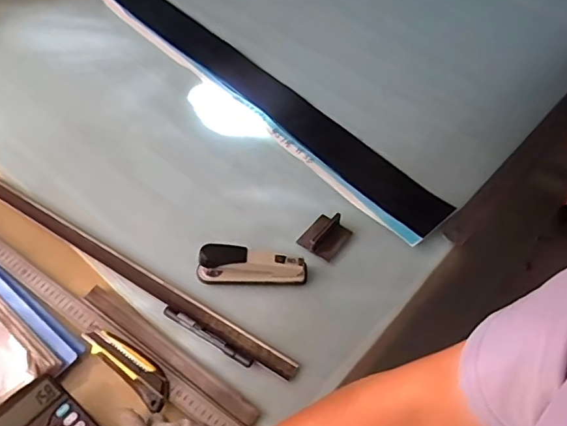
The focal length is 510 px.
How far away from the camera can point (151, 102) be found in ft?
3.025

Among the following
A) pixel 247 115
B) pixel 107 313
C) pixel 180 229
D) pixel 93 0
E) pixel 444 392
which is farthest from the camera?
pixel 93 0

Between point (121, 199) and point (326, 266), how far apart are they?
0.333 m

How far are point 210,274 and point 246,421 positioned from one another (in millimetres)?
204

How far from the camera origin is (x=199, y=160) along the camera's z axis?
88.3 centimetres

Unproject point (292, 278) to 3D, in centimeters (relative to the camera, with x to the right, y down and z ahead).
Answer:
(1.3, 9.1, 70.3)

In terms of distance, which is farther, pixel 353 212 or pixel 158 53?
pixel 158 53

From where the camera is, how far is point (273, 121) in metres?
0.899

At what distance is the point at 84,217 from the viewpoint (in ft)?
2.582

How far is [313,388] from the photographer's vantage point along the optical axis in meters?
0.633

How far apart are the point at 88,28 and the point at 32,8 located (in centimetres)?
16.7

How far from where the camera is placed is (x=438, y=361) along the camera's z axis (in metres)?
0.397

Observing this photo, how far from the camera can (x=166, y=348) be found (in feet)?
2.137

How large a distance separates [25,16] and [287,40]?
1.870 feet

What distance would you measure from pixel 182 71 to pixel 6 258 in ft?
1.528

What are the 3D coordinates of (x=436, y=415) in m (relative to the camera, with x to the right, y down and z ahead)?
(0.120, 0.158, 0.390)

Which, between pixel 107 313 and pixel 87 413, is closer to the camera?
pixel 87 413

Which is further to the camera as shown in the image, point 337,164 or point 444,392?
point 337,164

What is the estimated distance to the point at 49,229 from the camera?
0.760m

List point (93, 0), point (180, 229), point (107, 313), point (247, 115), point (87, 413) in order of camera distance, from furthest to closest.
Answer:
point (93, 0) > point (247, 115) > point (180, 229) > point (107, 313) > point (87, 413)

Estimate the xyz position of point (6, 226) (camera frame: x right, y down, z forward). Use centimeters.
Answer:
(-41.5, 2.1, 76.5)

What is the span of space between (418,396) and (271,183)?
18.78 inches

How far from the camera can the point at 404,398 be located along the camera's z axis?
15.74 inches
